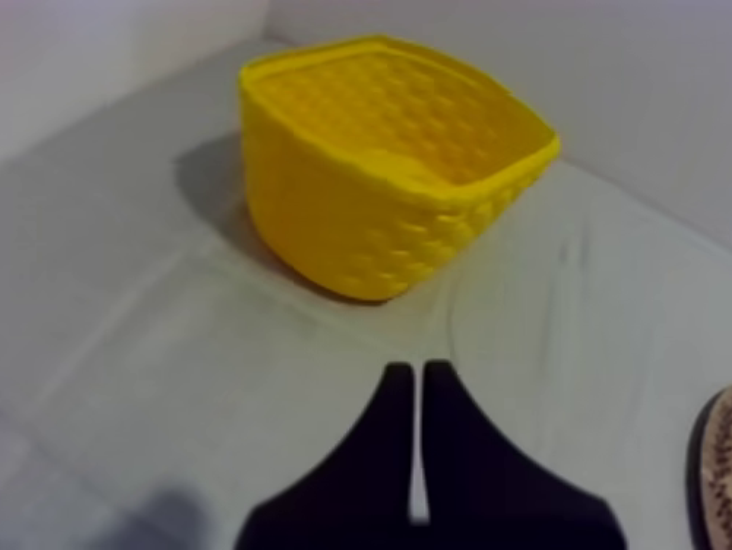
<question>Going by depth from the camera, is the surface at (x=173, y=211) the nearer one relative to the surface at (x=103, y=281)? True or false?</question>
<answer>false</answer>
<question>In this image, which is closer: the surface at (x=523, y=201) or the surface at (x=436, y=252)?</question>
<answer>the surface at (x=436, y=252)</answer>
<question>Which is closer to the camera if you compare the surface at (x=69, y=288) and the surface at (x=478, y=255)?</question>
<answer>the surface at (x=69, y=288)</answer>
